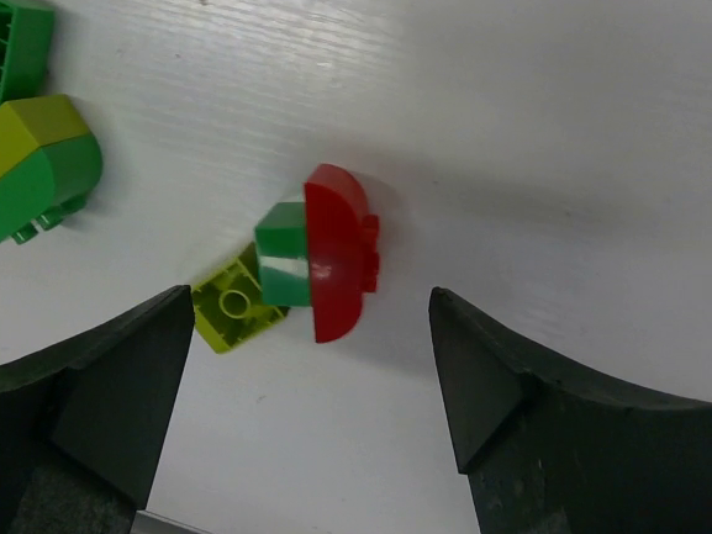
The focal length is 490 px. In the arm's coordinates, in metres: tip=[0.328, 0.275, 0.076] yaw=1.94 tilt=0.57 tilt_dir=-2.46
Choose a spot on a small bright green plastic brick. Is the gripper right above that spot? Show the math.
Small bright green plastic brick: pixel (231, 311)
Where the gripper would land: (326, 267)
Offset right in the picture ≈ -0.043 m
Offset up in the picture ≈ -0.027 m
Picture right, in the arm's axes = (cos(yaw), sin(yaw)) = (cos(1.94), sin(1.94)) = (-0.361, 0.933)
Picture up, in the arm's axes = (-sin(yaw), cos(yaw)) = (-0.933, -0.361)
Move = offset right × picture right + offset up × picture up = -0.043 × (-0.361, 0.933) + (-0.027) × (-0.933, -0.361) = (0.041, -0.030) m
Goal = tip + move = (0.328, 0.275) + (0.041, -0.030) = (0.369, 0.245) m
Distance to move = √(0.041² + (-0.030)²) = 0.051 m
Lined up (within 0.02 m)? 0.051 ≥ 0.02, so no
